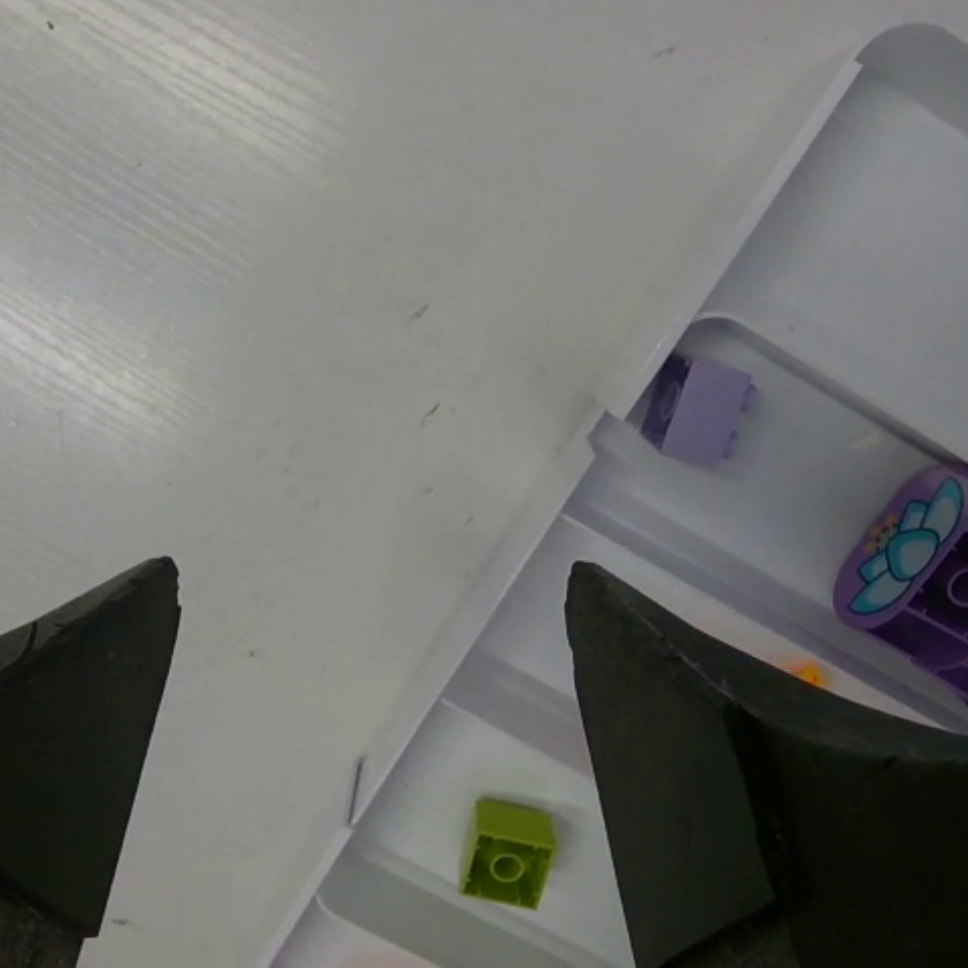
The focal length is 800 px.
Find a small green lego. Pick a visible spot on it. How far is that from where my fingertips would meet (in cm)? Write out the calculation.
Where the fingertips would meet: at (369, 579), depth ~ 14.9 cm
Small green lego: at (513, 837), depth ~ 30.4 cm
Forward = object depth - fingertip depth = 30.4 - 14.9 = 15.5 cm
Right of the fingertips ~ 5.0 cm
Down from the fingertips ~ 11.9 cm
Straight-line distance = sqrt(forward**2 + right**2 + down**2) = sqrt(15.5**2 + 5.0**2 + 11.9**2) = 20.2 cm
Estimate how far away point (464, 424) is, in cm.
29.0
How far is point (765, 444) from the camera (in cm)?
28.0
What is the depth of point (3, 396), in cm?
30.1
